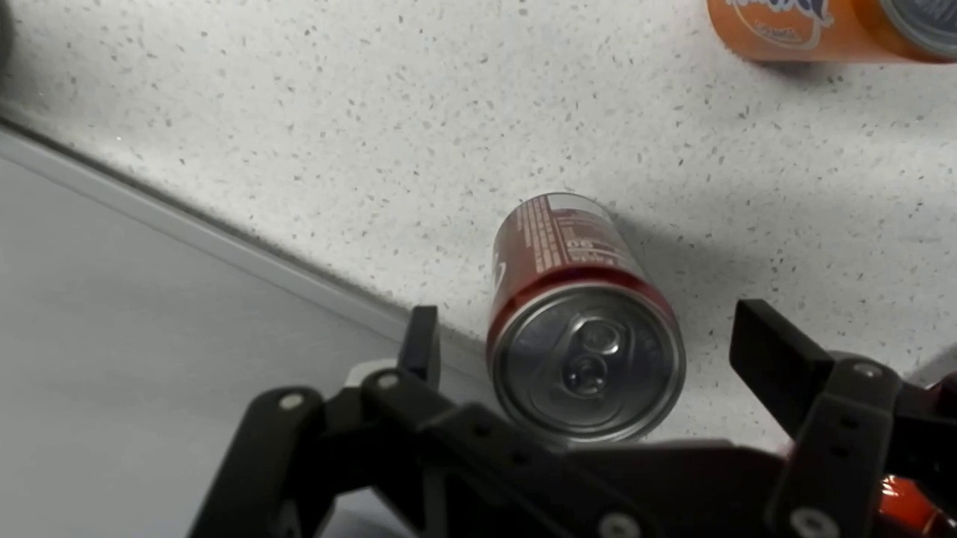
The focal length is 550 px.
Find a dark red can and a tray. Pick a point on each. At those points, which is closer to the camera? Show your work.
Dark red can: at (576, 276), depth ≈ 14.0 cm
Tray: at (149, 298), depth ≈ 26.2 cm
Depths: 14.0 < 26.2
Answer: dark red can
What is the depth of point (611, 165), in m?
0.233
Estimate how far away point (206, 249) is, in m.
0.249
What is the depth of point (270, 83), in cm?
22.9
